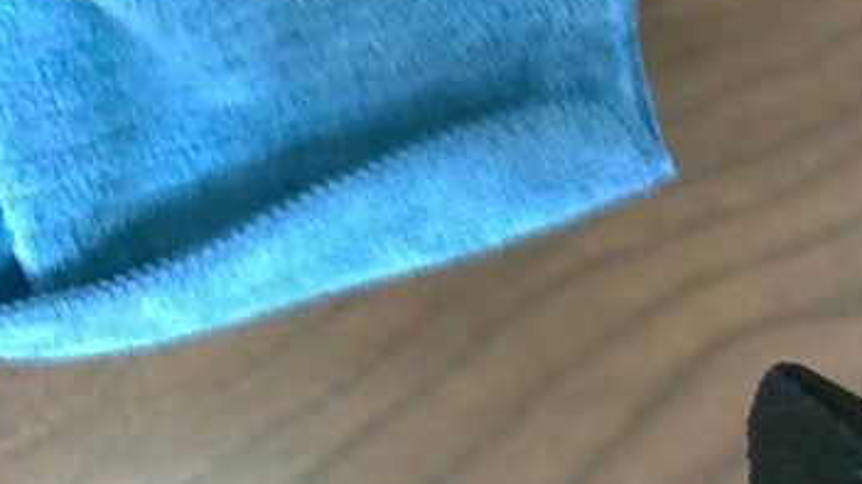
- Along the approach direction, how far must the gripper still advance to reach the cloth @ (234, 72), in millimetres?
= 83
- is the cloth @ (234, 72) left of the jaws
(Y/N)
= Y
